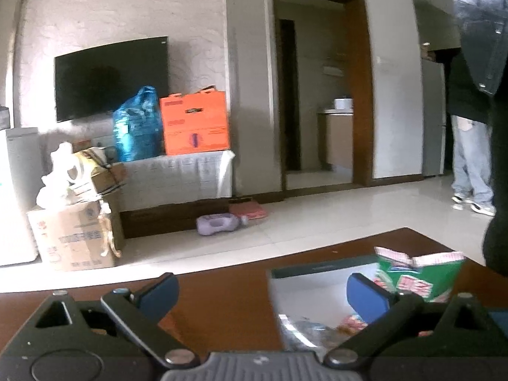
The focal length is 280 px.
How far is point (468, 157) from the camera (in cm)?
194.4
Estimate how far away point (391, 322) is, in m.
0.08
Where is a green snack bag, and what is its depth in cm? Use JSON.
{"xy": [429, 275], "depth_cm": 24.4}
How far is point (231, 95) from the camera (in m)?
2.14
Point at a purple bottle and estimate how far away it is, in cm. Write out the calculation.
Position in the image: (210, 225)
Edge pixels: (197, 227), (247, 219)
Apparent size = sqrt((247 - 197)^2 + (227 - 219)^2) = 51 px
True size ≈ 35.5 cm
Depth = focal length * true size / apparent size = 280 * 35.5 / 51 = 194.9 cm
